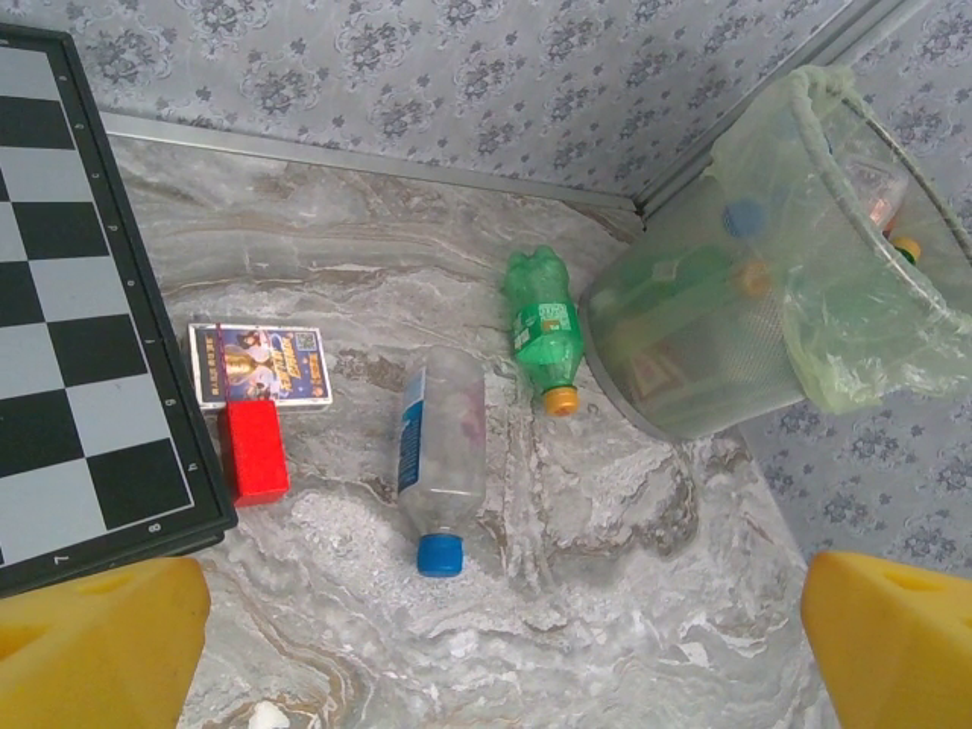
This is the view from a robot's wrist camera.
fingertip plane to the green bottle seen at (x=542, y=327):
41.7 centimetres
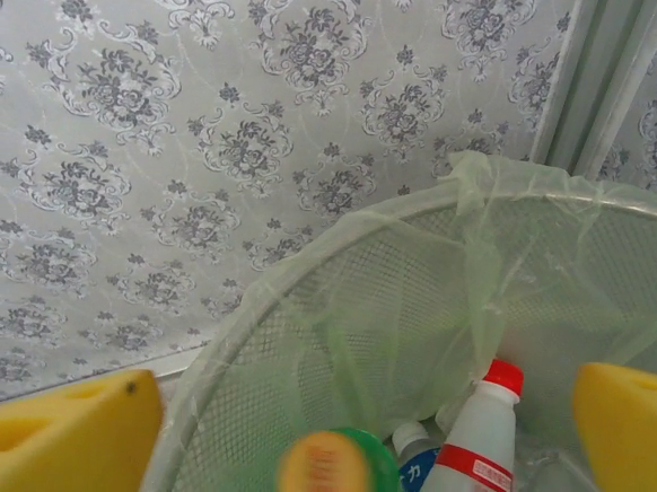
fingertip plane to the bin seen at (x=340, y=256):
8.9 centimetres
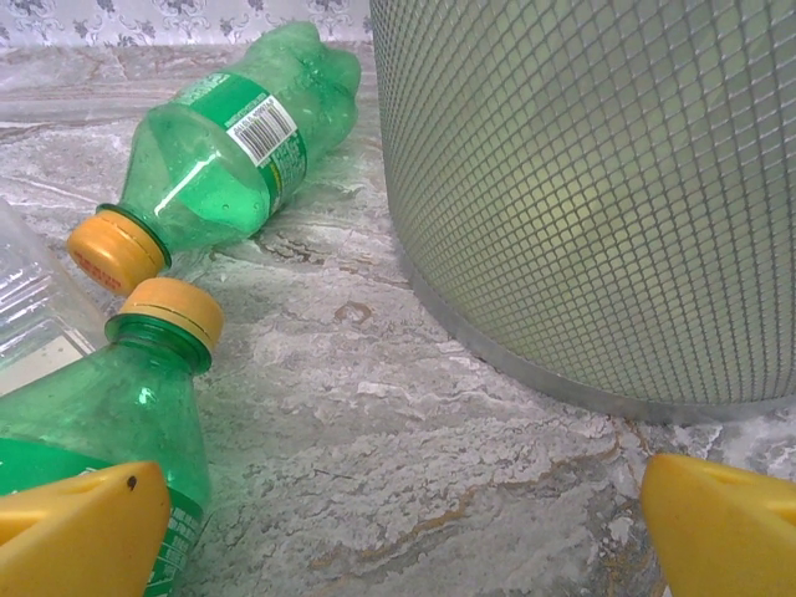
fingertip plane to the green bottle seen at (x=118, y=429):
1.4 centimetres
